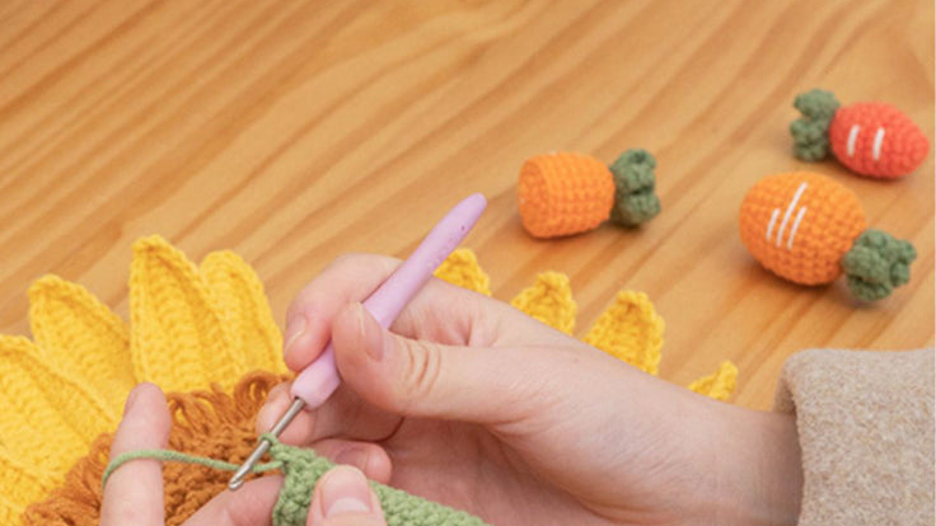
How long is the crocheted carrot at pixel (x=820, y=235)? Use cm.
5.8
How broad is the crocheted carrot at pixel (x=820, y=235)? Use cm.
3.4
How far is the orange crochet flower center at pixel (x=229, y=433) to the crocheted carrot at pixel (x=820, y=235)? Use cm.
21.1
